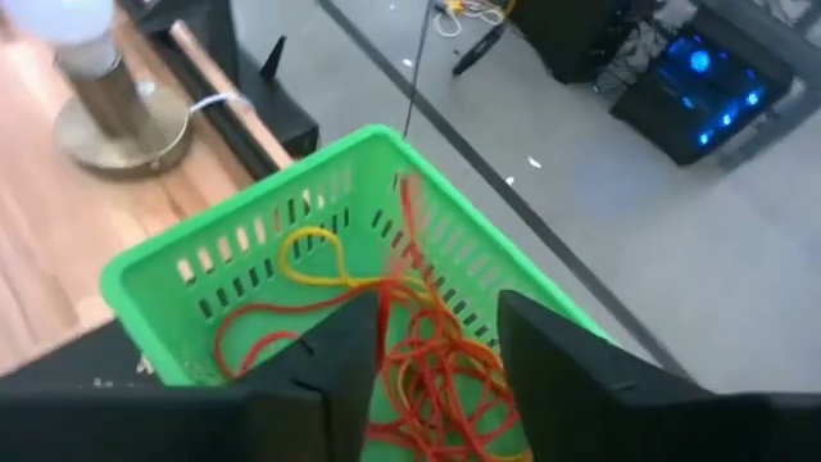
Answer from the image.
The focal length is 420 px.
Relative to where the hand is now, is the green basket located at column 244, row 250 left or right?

Looks like left.

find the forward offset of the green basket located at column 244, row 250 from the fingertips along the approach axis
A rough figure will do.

The green basket located at column 244, row 250: 5 cm.

